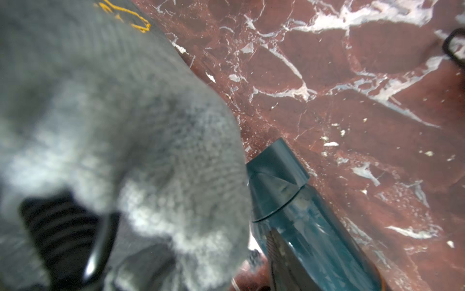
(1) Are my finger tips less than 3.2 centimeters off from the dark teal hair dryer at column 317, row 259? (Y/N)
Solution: N
